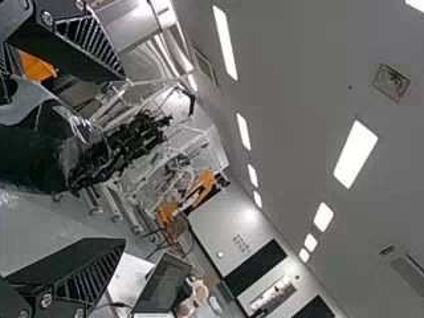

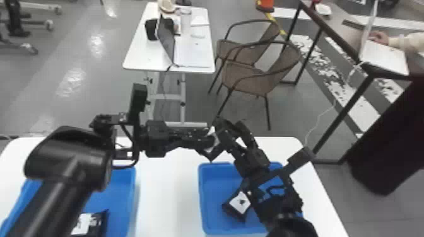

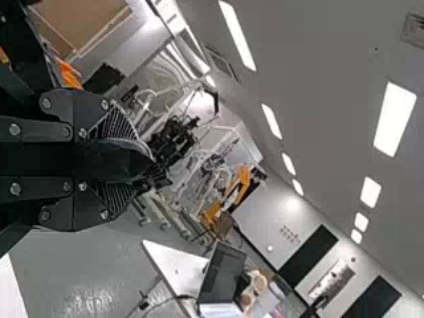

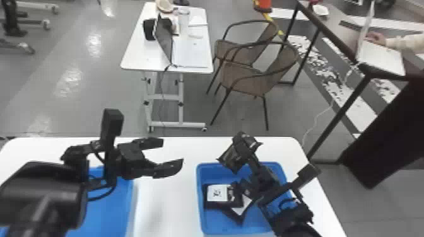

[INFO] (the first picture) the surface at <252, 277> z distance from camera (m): 7.76
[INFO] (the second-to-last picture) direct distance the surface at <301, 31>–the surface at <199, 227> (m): 3.98
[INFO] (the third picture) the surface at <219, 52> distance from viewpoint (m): 5.34
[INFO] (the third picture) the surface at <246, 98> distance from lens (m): 6.06
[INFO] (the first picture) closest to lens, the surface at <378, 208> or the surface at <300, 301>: surface at <378, 208>
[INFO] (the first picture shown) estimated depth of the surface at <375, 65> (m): 2.08
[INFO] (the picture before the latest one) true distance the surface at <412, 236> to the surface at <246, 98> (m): 4.00
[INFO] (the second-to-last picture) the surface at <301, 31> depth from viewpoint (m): 2.93
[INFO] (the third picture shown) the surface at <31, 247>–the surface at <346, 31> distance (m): 2.89
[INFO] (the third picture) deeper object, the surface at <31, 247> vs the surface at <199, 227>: surface at <199, 227>
